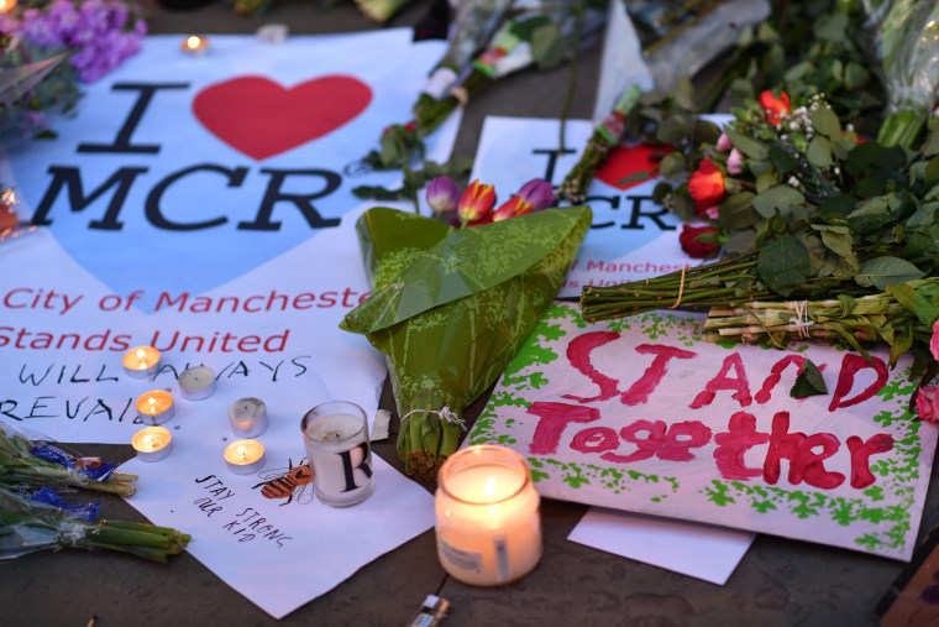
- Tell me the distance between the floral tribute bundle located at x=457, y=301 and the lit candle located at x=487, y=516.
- Straight line: 0.9 feet.
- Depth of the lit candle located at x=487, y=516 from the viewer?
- It's roughly 4.2 feet from the lens.
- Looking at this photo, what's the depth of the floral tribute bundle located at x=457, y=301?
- Close to 4.8 feet.
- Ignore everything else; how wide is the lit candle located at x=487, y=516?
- 0.3 feet or so.
